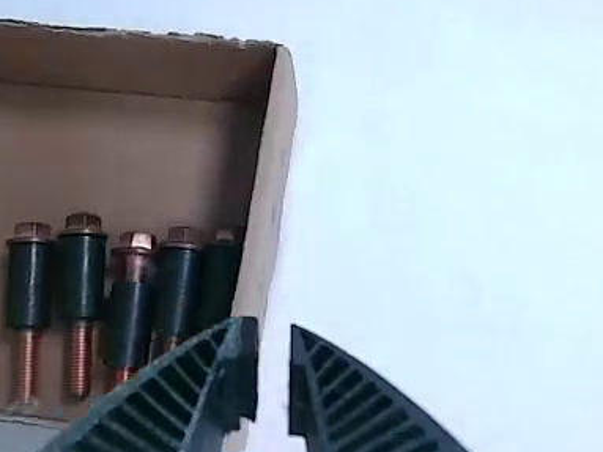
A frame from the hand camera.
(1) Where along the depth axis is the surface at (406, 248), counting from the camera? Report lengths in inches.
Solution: 11.8 in.
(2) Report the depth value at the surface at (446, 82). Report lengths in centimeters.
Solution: 31.8 cm.
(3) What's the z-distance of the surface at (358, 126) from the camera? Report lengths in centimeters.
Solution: 31.6 cm.
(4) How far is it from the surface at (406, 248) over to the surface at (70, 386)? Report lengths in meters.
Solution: 0.150 m.
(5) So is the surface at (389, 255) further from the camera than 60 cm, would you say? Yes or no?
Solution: No.
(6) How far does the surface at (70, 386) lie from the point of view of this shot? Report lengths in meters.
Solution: 0.288 m.
